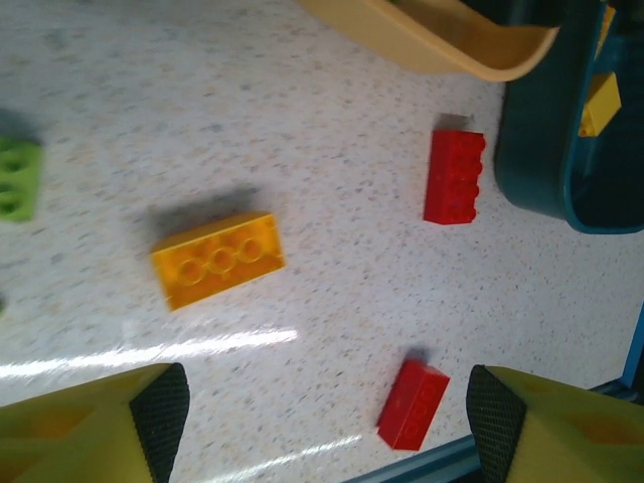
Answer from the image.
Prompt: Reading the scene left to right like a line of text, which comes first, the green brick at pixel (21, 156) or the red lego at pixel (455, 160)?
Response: The green brick

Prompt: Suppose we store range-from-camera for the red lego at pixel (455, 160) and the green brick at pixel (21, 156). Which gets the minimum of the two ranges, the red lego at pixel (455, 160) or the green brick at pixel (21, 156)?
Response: The green brick

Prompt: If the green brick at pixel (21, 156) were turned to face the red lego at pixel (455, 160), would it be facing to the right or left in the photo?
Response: Right

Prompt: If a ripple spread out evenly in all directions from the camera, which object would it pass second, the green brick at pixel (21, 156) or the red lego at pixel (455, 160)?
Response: The red lego

